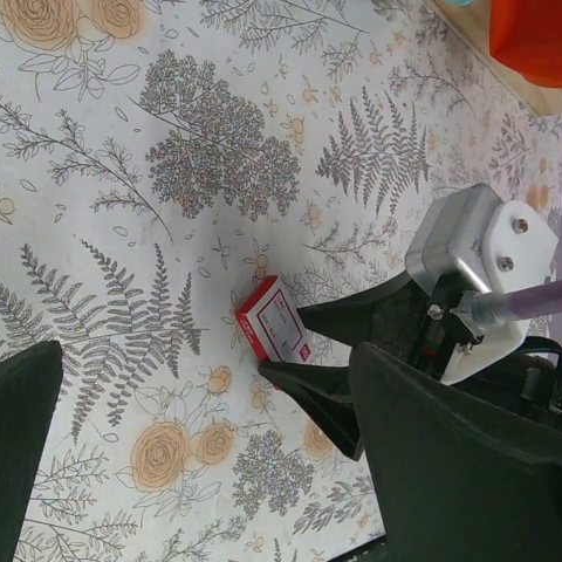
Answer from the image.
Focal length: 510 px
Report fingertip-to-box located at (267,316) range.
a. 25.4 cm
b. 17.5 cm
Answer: b.
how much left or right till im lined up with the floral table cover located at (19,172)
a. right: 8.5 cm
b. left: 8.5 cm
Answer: b.
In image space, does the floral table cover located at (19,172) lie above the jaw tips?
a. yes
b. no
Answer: a.
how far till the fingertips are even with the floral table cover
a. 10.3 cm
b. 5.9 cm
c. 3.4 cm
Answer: a.
